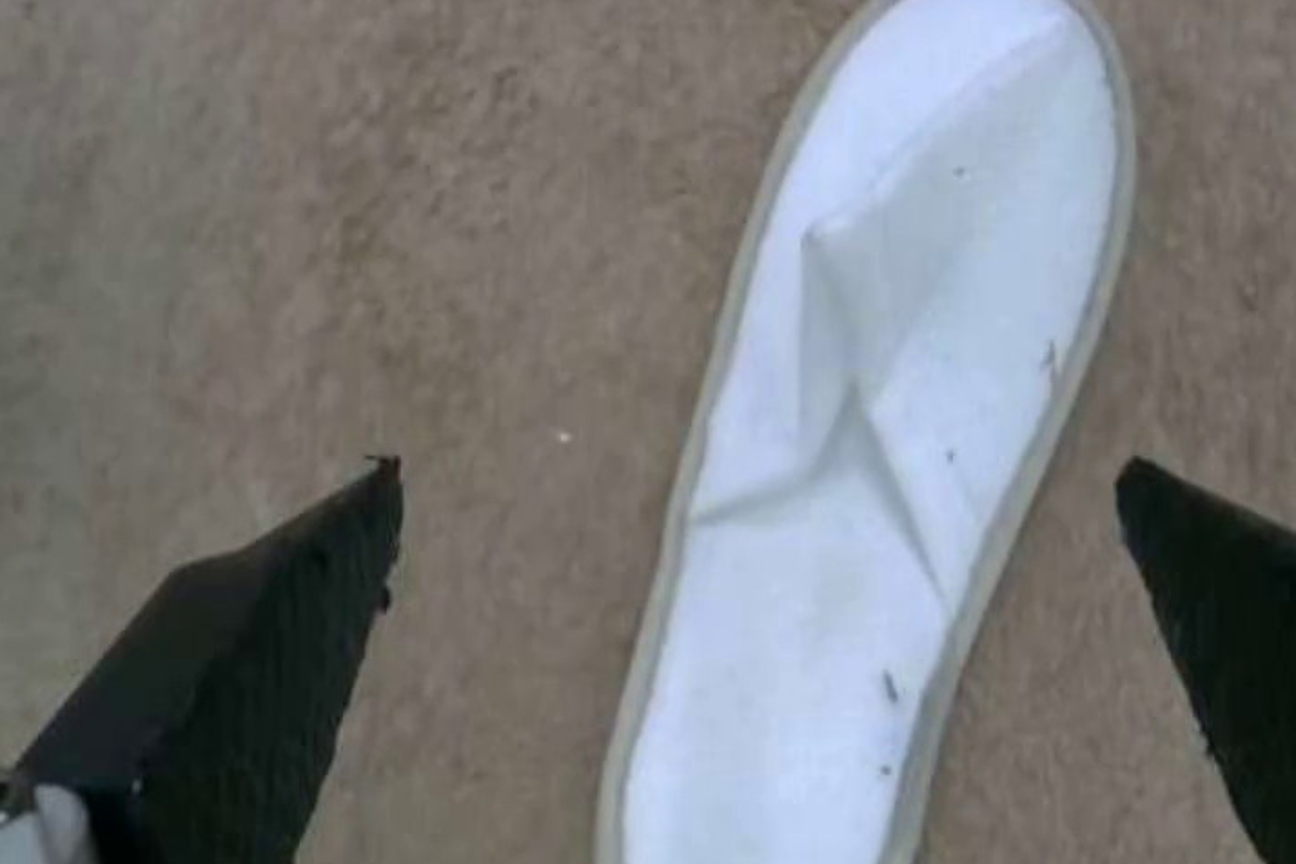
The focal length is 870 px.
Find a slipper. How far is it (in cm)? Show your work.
Pixel: (873, 520)
Opposite edges: (684, 445), (1007, 556)
Size in the image = sqrt((1007 - 684)^2 + (556 - 445)^2) = 342 px
Real size ≈ 9.7 cm
Depth = focal length * real size / size in the image = 870 * 9.7 / 342 = 24.7 cm
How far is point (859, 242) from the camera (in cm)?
24.7
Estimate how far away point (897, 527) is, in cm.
24.0
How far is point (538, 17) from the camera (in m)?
0.32
